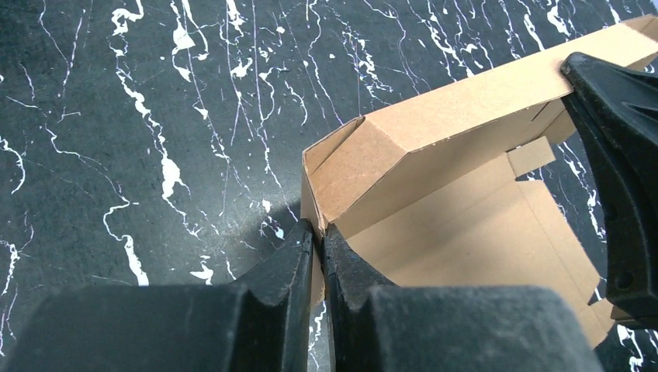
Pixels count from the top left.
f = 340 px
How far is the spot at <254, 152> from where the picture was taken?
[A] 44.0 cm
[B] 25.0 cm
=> B
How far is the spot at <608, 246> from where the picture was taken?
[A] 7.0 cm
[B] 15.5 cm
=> B
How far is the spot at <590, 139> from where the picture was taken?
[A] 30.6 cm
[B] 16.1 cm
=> B
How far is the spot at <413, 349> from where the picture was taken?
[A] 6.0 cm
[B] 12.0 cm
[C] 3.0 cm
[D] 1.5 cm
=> C
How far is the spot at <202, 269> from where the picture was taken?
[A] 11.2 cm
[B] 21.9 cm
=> B
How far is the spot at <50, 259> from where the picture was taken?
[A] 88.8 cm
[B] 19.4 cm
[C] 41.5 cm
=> B
